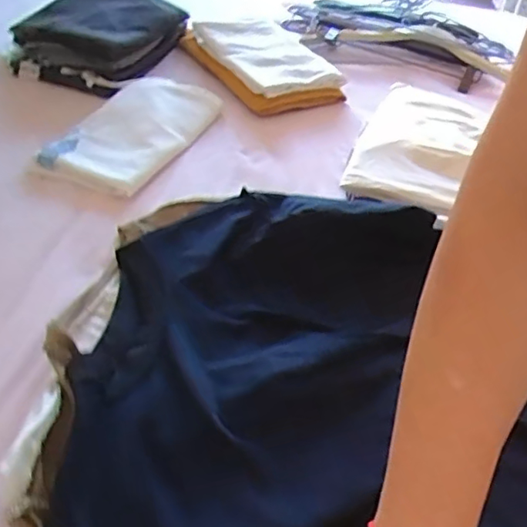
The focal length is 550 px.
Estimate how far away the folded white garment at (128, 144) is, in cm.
72.0
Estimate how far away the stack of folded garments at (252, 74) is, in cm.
90.0
